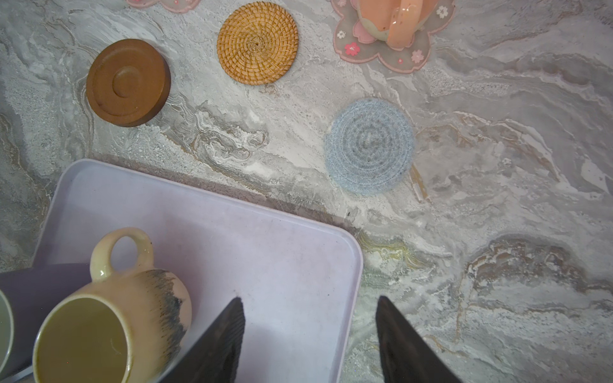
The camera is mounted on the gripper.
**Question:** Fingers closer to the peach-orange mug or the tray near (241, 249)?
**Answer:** tray

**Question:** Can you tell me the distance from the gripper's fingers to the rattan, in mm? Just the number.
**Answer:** 307

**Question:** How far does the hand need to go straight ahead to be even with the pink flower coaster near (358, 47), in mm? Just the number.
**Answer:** 255

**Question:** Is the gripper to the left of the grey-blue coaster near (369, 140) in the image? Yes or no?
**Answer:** Yes

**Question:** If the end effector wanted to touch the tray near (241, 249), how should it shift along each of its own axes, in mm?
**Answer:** 79 left, 86 down and 134 forward

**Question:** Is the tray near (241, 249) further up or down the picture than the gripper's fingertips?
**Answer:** Up

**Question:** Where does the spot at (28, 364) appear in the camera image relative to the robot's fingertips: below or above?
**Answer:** Below

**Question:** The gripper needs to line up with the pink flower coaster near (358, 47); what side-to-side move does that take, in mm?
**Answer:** 63 right

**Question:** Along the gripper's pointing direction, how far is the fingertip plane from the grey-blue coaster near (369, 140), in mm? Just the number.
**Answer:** 189

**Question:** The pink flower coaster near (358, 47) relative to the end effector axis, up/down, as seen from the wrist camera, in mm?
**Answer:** 115 up

